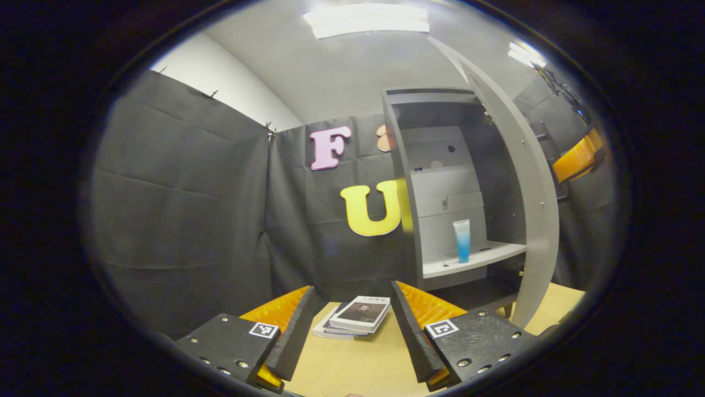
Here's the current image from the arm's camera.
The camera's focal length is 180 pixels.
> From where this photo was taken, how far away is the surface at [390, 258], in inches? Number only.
36.4
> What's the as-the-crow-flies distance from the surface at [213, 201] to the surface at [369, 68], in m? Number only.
2.330
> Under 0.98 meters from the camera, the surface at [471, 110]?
yep
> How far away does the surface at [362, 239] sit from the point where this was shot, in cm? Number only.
97.8
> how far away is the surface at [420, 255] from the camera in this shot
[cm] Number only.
40.5
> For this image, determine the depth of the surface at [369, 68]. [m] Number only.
1.635
